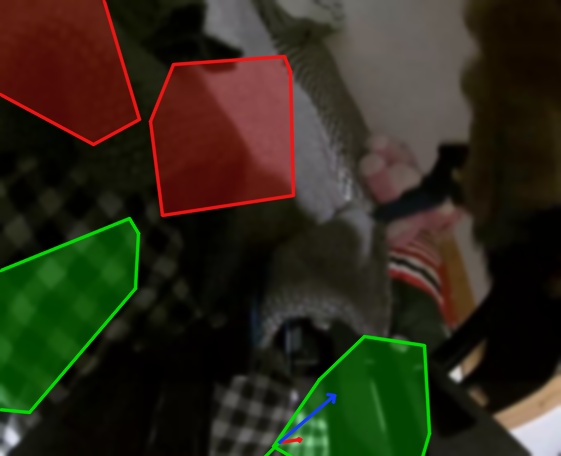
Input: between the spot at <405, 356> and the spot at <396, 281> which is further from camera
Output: the spot at <396, 281>
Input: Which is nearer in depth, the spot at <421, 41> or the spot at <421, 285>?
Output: the spot at <421, 285>
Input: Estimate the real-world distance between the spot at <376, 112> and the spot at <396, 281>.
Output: ~0.874 m
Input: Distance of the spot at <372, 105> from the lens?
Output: ~0.998 m
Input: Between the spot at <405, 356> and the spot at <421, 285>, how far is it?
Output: ~0.468 m
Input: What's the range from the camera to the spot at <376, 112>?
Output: ~1.010 m
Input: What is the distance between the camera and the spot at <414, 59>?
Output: ~0.799 m
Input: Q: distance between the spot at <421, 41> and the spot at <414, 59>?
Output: ~0.101 m
